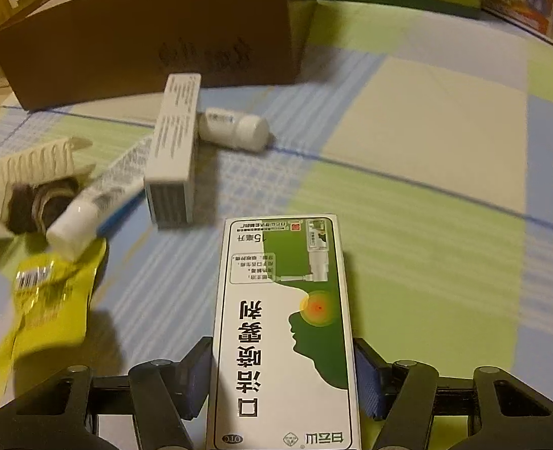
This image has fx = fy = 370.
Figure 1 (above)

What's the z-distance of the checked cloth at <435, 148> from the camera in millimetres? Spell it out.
Two hundred fifty-six millimetres.
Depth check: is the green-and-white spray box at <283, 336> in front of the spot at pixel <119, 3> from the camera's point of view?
Yes.
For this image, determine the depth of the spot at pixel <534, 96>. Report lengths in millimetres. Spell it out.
Two hundred ninety-four millimetres.
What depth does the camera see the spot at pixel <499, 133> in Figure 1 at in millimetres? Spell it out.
Two hundred sixty-two millimetres.
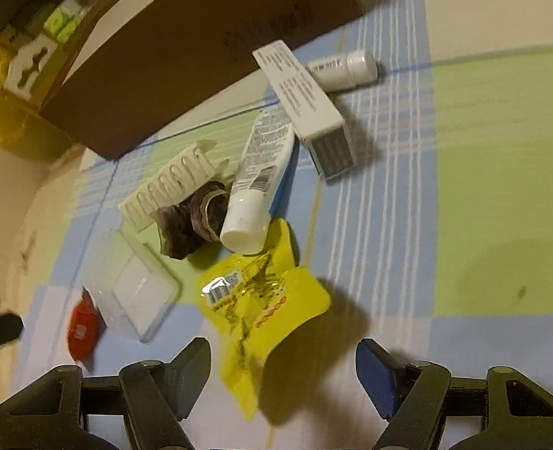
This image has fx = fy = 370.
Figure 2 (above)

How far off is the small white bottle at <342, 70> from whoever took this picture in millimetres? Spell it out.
Two hundred fifty-two millimetres.
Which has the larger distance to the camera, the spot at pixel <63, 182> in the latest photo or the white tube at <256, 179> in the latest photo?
The spot at pixel <63, 182> in the latest photo.
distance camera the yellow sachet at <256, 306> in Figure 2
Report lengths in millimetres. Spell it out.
One hundred ninety-one millimetres.
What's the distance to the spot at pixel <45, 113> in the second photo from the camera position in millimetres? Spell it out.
Three hundred fifty-six millimetres.
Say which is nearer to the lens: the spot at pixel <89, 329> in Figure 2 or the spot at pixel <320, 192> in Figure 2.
The spot at pixel <320, 192> in Figure 2.
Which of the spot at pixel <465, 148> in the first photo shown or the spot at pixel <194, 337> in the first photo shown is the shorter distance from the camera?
The spot at pixel <194, 337> in the first photo shown.
